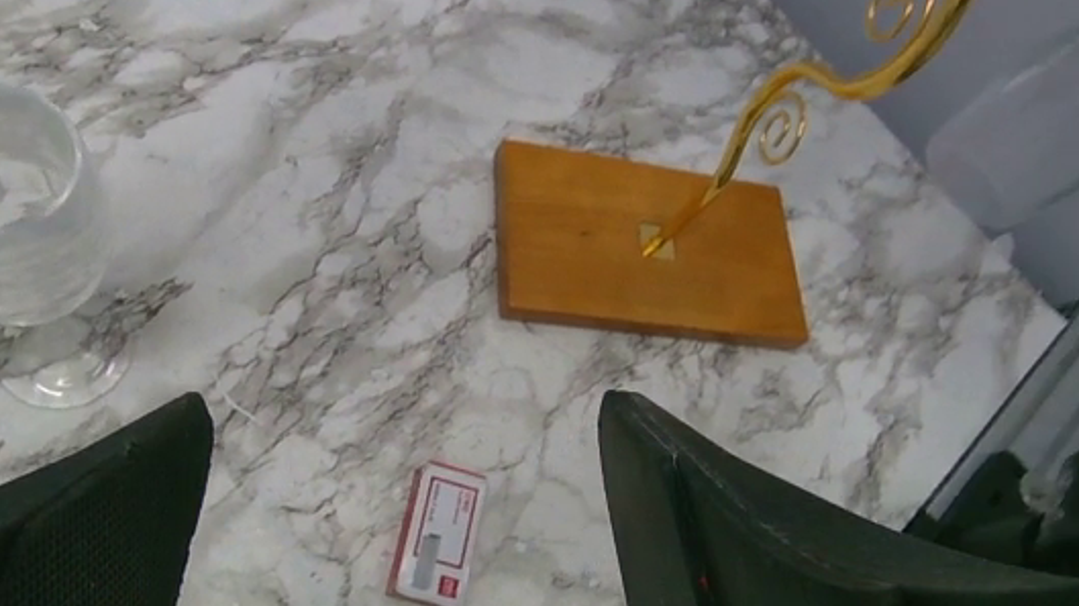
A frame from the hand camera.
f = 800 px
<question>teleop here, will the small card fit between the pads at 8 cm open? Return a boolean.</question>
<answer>true</answer>
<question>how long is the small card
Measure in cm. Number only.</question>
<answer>6.9</answer>
